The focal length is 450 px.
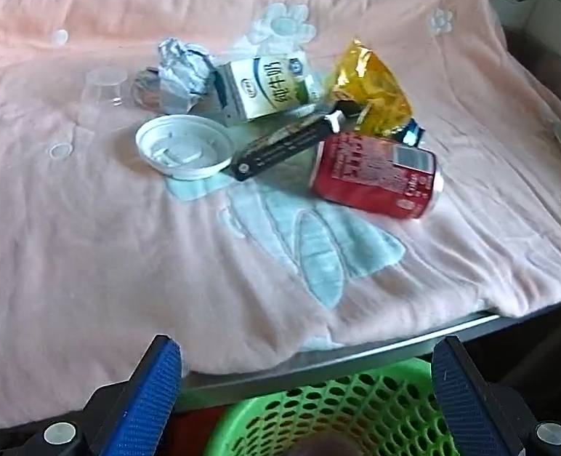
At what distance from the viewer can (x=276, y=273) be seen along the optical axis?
331 mm

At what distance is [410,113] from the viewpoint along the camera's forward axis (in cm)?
39.6

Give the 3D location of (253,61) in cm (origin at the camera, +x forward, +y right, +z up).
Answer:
(44.4, -2.9, 17.3)

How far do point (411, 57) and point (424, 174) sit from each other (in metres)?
0.372

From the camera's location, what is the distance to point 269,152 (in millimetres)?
377

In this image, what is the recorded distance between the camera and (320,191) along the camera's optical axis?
392 millimetres

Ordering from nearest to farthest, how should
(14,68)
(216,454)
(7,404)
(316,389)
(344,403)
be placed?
1. (7,404)
2. (216,454)
3. (316,389)
4. (344,403)
5. (14,68)

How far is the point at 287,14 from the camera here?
60.2 centimetres

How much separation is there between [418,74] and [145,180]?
18.80 inches

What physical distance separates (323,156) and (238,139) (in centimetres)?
11.9

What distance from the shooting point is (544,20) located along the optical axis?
73.1cm

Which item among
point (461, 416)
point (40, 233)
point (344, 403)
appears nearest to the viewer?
point (461, 416)

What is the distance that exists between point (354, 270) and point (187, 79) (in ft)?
0.808

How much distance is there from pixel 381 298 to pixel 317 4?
47.2 cm

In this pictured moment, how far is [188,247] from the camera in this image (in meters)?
0.333

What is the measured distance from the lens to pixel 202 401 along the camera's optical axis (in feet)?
0.884

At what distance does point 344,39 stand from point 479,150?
0.883ft

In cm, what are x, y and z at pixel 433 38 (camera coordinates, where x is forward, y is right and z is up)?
(64.1, 24.1, 30.3)

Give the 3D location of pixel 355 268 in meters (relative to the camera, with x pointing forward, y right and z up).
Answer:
(0.351, 0.060, -0.032)

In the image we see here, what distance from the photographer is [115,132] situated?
42.4cm

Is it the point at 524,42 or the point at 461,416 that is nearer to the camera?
the point at 461,416

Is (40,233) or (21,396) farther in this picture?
(40,233)
